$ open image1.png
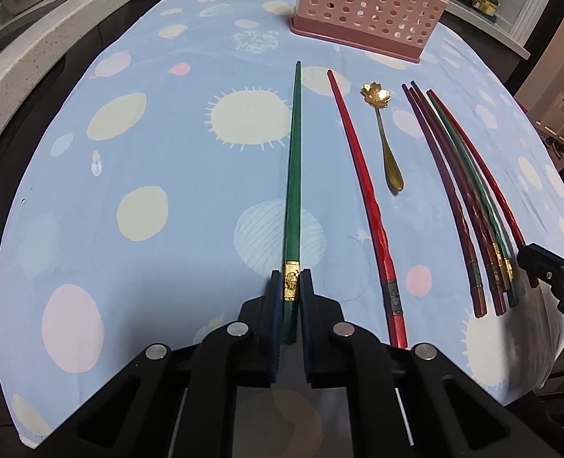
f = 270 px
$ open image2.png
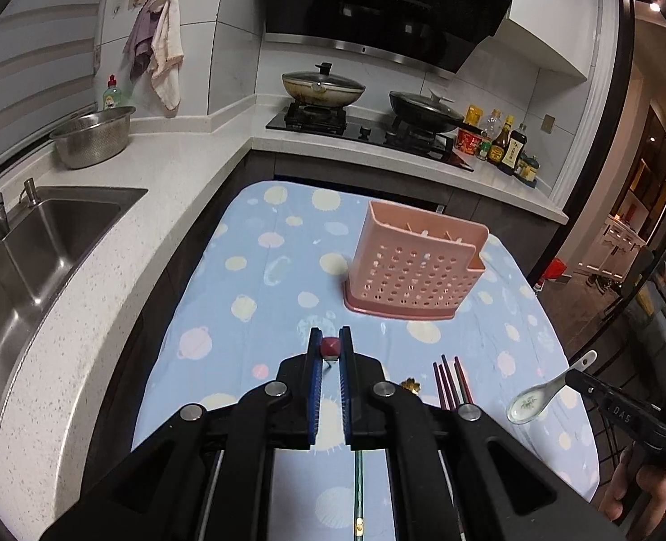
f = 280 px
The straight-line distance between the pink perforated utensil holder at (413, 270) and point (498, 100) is one hundred forty-two centimetres.
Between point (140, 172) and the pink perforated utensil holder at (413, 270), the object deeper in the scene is point (140, 172).
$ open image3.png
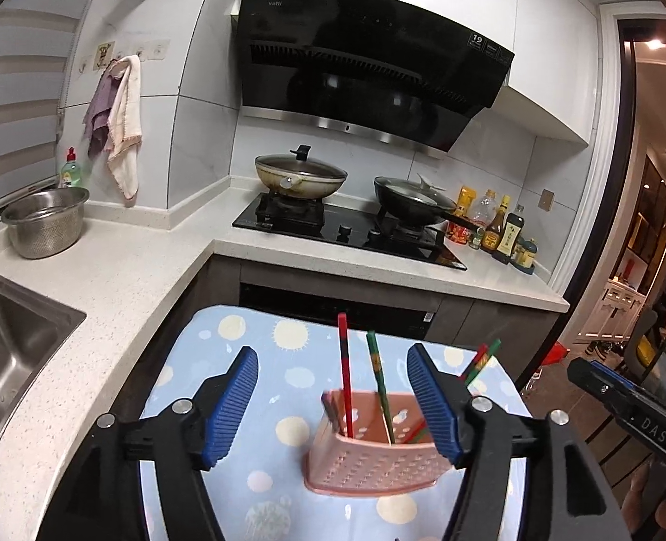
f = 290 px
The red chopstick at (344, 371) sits twenty-five centimetres from the camera.
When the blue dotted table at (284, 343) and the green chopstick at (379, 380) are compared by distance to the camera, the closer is the green chopstick.
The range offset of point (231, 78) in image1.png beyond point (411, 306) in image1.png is six centimetres.
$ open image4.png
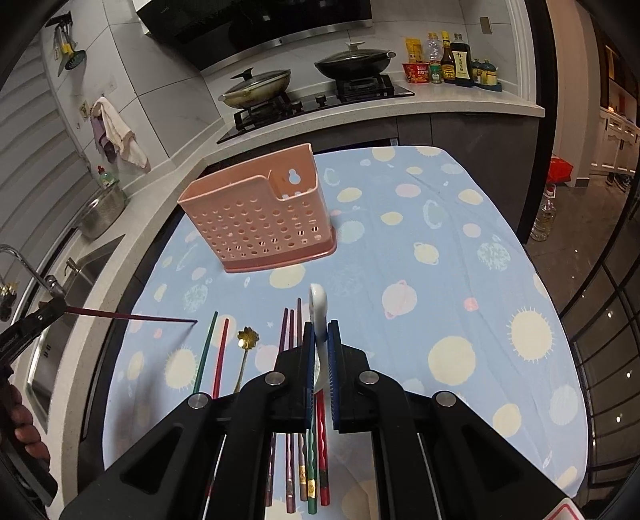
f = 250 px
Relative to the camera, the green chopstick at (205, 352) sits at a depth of twenty-nine centimetres.
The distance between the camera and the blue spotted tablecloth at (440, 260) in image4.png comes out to thirty centimetres.
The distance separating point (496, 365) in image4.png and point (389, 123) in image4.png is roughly seventy-five centimetres.
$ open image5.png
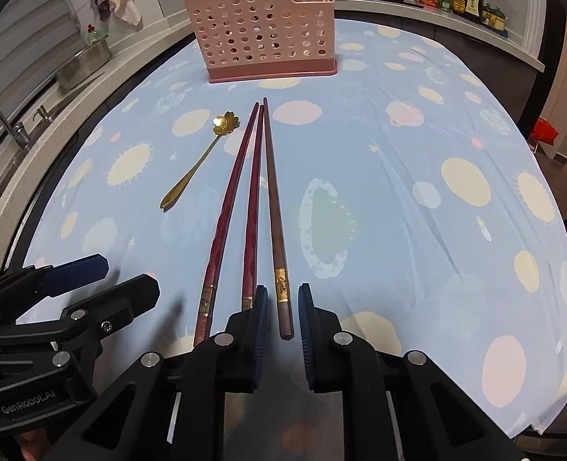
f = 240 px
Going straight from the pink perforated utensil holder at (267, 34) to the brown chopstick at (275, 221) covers twenty-four centimetres.
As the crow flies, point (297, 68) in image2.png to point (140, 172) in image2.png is ninety-six centimetres.
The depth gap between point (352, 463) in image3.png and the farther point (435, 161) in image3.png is ninety-seven centimetres.
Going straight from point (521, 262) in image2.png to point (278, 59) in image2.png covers one hundred forty-nine centimetres.
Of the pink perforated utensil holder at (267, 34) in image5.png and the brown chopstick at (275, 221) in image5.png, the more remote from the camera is the pink perforated utensil holder.
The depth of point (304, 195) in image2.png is fifty-eight centimetres.
